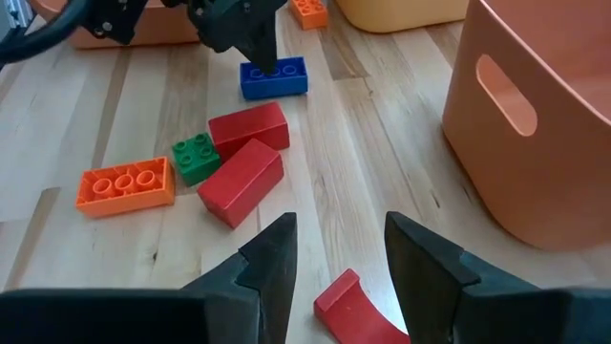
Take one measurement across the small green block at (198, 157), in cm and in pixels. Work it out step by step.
Actual size ≈ 3.3 cm
Edge pixels: (177, 168), (214, 149)
Size in pixels = sqrt((214 - 177)^2 + (168 - 149)^2) = 42 px
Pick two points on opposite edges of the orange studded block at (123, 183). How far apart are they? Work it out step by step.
Actual size ≈ 3.6 cm
Edge pixels: (120, 165), (128, 210)
Size in pixels = sqrt((128 - 120)^2 + (210 - 165)^2) = 46 px
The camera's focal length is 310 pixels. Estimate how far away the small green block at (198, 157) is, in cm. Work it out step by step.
Depth = focal length * actual size / size in pixels = 310 * 3.3 / 42 = 24.4 cm
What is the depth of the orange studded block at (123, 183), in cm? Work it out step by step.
Depth = focal length * actual size / size in pixels = 310 * 3.6 / 46 = 24.3 cm
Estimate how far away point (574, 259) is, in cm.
21.3
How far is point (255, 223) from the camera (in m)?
0.233
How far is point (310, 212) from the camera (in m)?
0.237
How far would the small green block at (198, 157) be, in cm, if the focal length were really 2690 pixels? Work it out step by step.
Depth = focal length * actual size / size in pixels = 2690 * 3.3 / 42 = 211.4 cm
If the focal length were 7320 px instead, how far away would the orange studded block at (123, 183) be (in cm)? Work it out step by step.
Depth = focal length * actual size / size in pixels = 7320 * 3.6 / 46 = 572.9 cm
